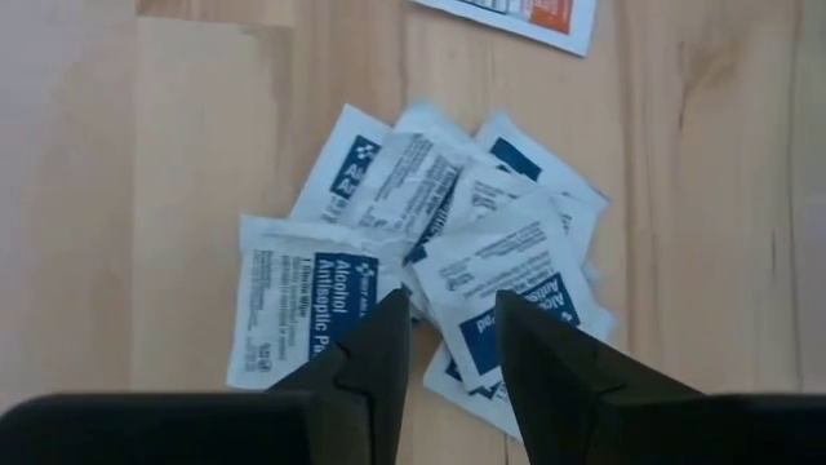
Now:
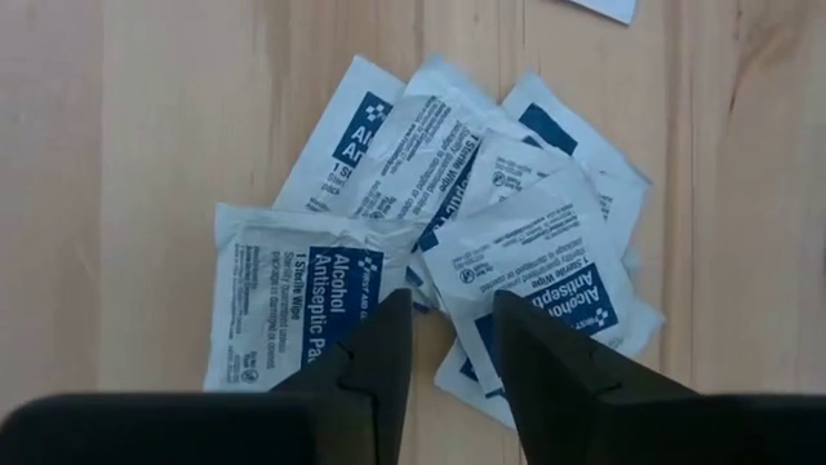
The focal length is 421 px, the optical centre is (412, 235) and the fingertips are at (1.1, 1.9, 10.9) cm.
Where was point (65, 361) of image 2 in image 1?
[103, 355]
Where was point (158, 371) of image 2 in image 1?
[183, 363]
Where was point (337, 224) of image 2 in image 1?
[338, 232]
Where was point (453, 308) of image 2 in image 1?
[440, 313]
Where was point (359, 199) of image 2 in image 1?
[356, 220]
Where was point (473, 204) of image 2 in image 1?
[455, 222]
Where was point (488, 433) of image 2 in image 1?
[473, 431]
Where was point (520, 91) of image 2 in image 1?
[490, 126]
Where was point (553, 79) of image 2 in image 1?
[519, 113]
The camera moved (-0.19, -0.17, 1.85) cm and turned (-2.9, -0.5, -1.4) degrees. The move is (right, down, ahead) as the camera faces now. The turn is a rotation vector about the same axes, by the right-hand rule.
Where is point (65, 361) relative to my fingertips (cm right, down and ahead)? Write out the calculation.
In image 1: (103, 355)
Lens distortion: small
Without the rotation = (103, 355) rotated by (2.9, 0.5, 1.4) degrees = (110, 324)
Parallax in x = 110 - 65 = 45 px
Pixels from centre = 110 - 412 = -302 px
Depth = (focal length · move right - pixels from centre · move ahead) / parallax = (421 · (-0.19) - (-302) · 1.85) / 45 = (-79.99 - (-558.7)) / 45 = 478.71 / 45 = 10.6 cm
Right of the camera ≈ -8.9 cm
Down from the camera ≈ 3.2 cm
From the fingertips = (right, down, depth) - fingertips = (-8.9, 3.2, 10.6) - (1.1, 1.9, 10.9) = (-10.0, 1.3, -0.3) cm
Would closing now pinch that exact spot? no
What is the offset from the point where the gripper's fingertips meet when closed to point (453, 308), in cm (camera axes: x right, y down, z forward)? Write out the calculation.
In image 1: (440, 313)
Lens distortion: small
Without the rotation = (440, 313) rotated by (2.9, 0.5, 1.4) degrees = (442, 292)
Parallax in y = 292 - 308 = -16 px
Pixels from centre = 292 - 235 = 57 px
Depth = (focal length · move down - pixels from centre · move ahead) / parallax = (421 · (-0.17) - 57 · 1.85) / (-16) = (-71.57 - 105.45) / (-16) = -177.02 / (-16) = 11.1 cm
Right of the camera = (x - centre x) · depth / focal length = (453 - 412) · 11.1 / 421 = 1.1 cm
Down from the camera = (y - centre y) · depth / focal length = (308 - 235) · 11.1 / 421 = 1.9 cm
From the fingertips = (right, down, depth) - fingertips = (1.1, 1.9, 11.1) - (1.1, 1.9, 10.9) = (0.0, 0.0, 0.2) cm
Would closing now pinch that exact spot? yes
